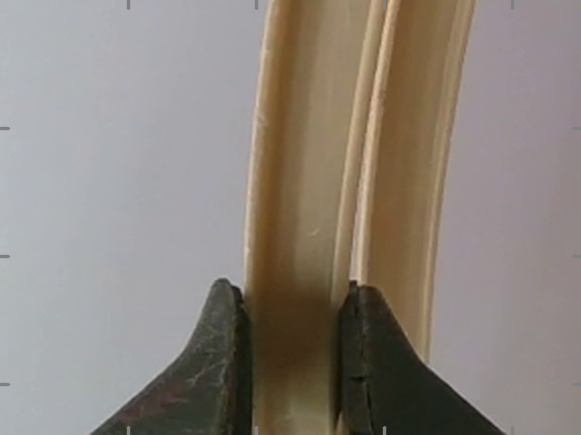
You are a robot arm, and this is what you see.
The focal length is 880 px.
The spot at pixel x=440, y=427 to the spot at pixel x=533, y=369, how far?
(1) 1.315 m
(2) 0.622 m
2
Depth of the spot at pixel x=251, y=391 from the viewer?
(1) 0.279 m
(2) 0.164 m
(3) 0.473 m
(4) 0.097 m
4
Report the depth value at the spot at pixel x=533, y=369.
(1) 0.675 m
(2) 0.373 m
1
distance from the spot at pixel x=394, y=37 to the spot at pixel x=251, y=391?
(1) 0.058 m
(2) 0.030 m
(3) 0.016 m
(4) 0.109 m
1
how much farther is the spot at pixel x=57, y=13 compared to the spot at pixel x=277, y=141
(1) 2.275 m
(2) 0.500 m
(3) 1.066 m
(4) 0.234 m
2
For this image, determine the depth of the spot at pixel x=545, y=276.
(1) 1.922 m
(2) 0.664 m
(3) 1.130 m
2
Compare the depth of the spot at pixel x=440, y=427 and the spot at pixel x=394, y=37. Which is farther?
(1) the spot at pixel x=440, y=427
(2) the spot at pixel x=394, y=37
2
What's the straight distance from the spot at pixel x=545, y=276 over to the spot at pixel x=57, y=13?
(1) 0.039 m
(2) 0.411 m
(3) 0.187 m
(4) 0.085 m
2
